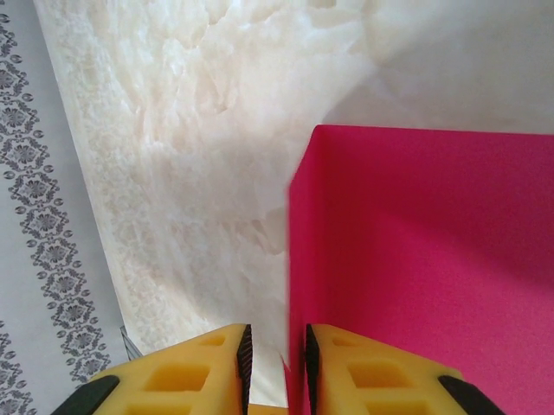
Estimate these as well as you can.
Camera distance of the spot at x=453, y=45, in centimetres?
9.5
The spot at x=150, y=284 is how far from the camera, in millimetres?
419
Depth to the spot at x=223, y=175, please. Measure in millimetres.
211
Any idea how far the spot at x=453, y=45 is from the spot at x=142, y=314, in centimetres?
51.1
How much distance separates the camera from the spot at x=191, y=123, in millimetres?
226
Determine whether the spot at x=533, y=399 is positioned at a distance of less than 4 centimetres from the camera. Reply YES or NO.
NO
